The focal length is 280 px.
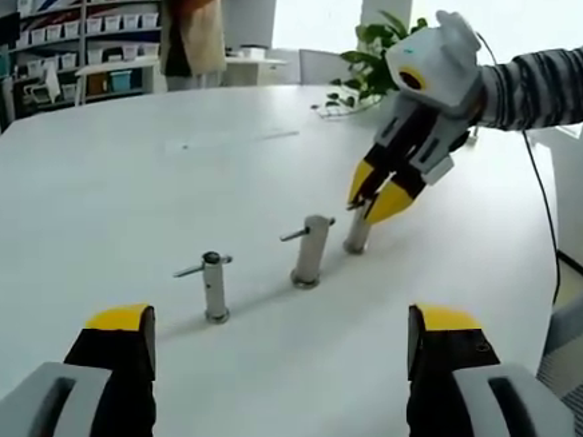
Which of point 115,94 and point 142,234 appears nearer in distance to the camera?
point 142,234

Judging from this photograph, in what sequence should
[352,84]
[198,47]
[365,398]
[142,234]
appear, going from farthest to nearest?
[198,47] > [352,84] > [142,234] > [365,398]

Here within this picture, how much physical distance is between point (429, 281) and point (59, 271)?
1.195 feet

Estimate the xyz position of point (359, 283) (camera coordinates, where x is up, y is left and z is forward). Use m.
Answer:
(-0.061, -0.062, 0.254)

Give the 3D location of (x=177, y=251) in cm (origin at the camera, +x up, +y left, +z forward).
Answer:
(-3.4, 11.0, 25.8)

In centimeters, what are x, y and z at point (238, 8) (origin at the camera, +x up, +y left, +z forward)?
(402.4, 97.9, 430.8)

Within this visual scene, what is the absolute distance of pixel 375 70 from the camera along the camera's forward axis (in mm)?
745

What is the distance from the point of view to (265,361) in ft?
0.593

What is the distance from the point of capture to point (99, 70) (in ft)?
7.516

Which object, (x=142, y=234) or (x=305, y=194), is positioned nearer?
(x=142, y=234)

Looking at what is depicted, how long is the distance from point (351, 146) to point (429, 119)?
1.148 ft

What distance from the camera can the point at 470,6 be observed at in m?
1.556

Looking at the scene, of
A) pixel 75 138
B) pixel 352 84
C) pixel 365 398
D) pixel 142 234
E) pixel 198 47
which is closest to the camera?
pixel 365 398

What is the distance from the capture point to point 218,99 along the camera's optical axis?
0.846 m

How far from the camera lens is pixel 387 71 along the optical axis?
0.726 metres

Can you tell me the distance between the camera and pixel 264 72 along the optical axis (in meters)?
3.045

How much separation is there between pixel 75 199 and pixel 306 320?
1.060 feet

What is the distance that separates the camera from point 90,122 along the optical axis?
0.570 meters

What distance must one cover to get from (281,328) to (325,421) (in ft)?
0.268

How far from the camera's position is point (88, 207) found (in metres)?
0.287

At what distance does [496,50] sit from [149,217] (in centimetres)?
263.3

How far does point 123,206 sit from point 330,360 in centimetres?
28.5

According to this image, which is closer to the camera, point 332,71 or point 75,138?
point 75,138
